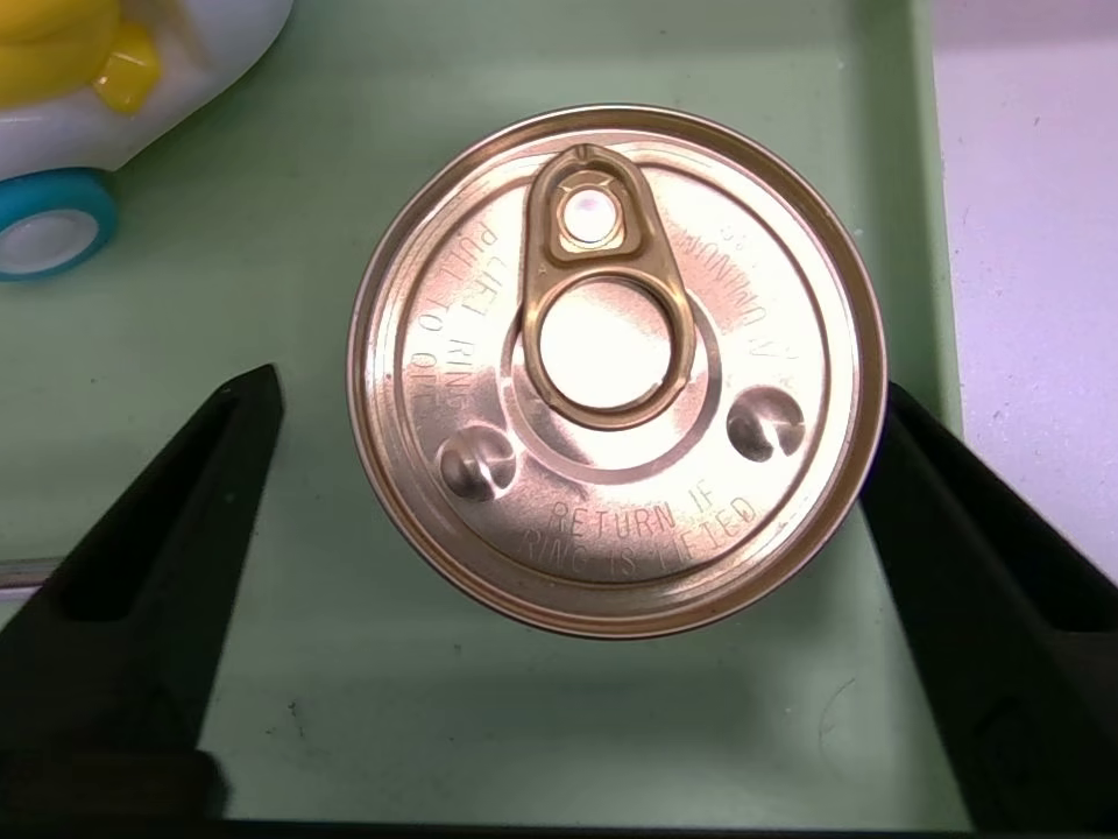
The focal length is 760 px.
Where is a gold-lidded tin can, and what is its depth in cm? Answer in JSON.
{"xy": [618, 353], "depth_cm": 9.6}
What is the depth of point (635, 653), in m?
0.13
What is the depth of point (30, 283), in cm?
13.7
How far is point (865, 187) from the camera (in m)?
0.13
